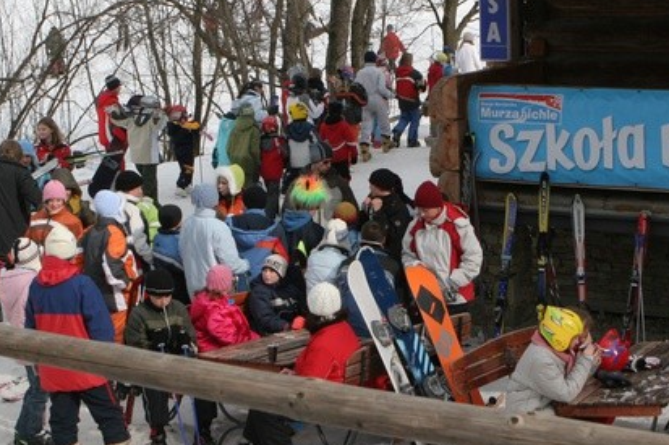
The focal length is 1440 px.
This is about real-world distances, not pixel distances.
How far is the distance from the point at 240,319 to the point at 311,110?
946cm

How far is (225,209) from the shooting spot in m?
12.6

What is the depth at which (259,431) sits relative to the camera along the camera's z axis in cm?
925

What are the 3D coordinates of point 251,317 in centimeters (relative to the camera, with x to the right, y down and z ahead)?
(-58, 67, 1020)

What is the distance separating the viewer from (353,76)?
22.6 metres

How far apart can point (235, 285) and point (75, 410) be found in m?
1.94

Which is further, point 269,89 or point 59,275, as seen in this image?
point 269,89

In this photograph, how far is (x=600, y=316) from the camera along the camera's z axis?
13150 mm

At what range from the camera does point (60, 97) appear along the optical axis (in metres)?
29.5

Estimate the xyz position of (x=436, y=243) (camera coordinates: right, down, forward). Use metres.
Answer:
(0.75, 0.16, 10.61)

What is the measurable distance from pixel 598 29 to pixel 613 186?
7.84 feet

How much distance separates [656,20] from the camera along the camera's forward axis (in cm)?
1304

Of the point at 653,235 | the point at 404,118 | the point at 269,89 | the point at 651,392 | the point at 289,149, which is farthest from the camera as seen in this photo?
the point at 269,89

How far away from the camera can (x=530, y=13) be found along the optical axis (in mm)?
13649

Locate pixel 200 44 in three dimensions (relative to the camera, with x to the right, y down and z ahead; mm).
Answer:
(-2828, -3751, 30334)

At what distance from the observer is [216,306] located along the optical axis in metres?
9.90

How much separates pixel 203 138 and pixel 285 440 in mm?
19591

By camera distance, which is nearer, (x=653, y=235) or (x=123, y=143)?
(x=653, y=235)

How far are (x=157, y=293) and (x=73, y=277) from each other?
545mm

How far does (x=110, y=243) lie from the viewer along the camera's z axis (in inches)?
411

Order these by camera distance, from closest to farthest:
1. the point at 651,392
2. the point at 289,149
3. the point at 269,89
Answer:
the point at 651,392
the point at 289,149
the point at 269,89

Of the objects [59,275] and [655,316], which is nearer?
[59,275]

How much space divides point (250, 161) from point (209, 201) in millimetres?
5721
